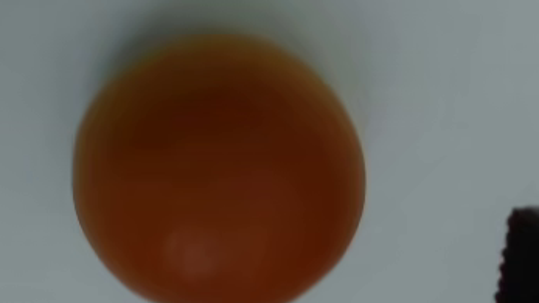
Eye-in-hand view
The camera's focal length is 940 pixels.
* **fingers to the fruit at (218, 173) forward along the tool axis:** 2.9 inches
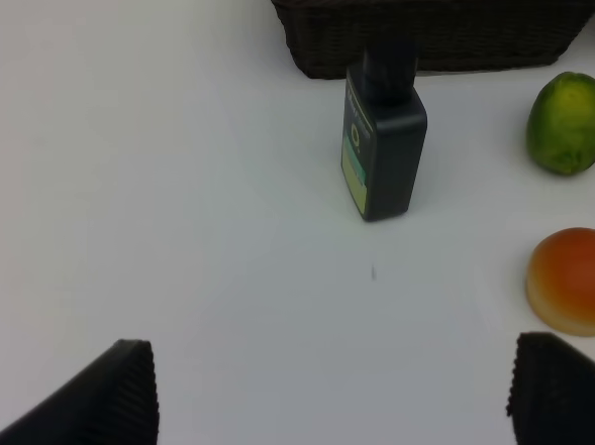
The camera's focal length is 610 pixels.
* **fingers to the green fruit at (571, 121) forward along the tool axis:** 12.3 inches
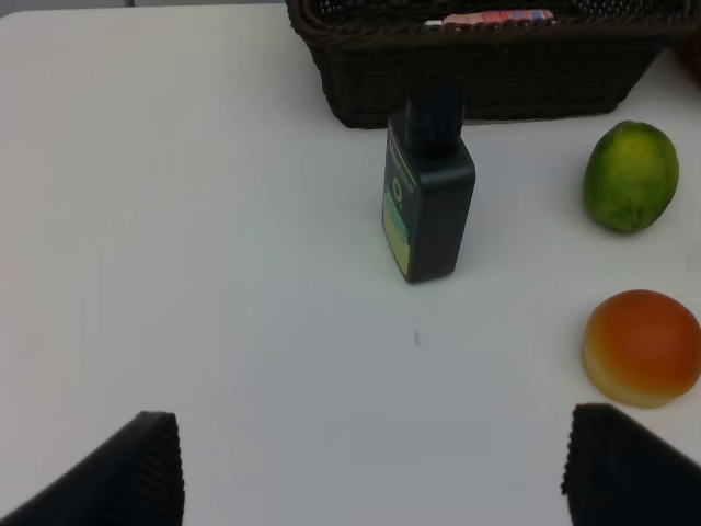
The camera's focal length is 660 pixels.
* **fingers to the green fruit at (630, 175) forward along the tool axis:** 12.3 inches
